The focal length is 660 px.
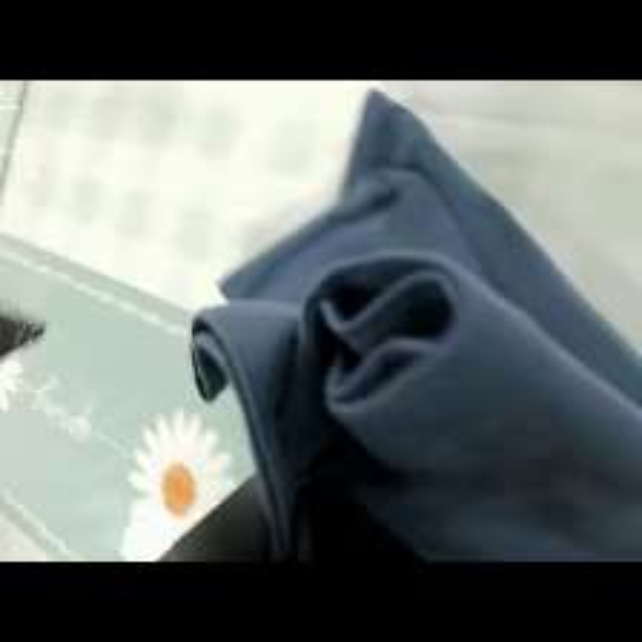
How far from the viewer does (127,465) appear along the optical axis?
58.7cm

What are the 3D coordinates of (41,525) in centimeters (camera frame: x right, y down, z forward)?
(-23.8, 17.0, 65.9)

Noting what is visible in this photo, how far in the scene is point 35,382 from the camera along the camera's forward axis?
68.8cm

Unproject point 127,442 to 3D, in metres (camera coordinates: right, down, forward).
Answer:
(-0.136, 0.077, 0.589)

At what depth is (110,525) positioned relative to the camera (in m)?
0.595

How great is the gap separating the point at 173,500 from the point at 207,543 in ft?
1.384

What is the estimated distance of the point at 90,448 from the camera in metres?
0.622

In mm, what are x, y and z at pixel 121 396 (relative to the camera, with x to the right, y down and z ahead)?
(-143, 37, 598)

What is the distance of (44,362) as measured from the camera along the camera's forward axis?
681 millimetres

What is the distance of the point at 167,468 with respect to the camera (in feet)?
1.815

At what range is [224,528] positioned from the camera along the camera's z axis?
147mm

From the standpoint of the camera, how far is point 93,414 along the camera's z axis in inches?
24.57

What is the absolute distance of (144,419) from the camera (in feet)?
1.892

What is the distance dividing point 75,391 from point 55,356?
0.169 feet
